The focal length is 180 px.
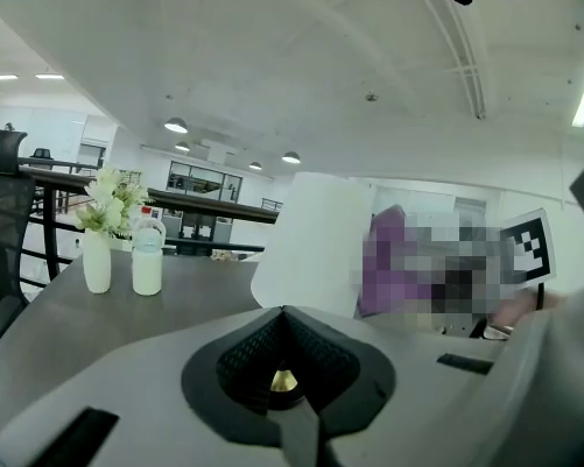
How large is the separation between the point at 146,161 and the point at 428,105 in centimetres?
785.9

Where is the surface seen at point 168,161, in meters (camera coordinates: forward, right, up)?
(5.086, -4.381, 2.500)

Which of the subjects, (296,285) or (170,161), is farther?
(170,161)

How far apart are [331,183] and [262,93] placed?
13.592 feet

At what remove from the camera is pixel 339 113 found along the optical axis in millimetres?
3381

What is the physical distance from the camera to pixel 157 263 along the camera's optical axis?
411mm

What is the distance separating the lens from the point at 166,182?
518.0 centimetres

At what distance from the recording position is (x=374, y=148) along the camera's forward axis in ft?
11.690

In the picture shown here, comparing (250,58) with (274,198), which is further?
(274,198)

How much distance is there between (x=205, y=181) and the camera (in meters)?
6.078

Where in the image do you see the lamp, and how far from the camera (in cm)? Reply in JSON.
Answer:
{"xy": [315, 239], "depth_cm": 19.9}

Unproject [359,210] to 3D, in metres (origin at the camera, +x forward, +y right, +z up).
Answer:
(0.205, 0.082, 0.028)

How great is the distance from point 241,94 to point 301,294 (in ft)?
14.368

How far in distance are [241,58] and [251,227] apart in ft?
17.890

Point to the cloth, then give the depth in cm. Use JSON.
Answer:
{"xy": [384, 263], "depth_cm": 21.4}

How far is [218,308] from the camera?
466 mm

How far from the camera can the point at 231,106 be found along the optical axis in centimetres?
347.9

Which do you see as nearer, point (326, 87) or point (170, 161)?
point (326, 87)

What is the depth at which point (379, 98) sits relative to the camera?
2.609 metres
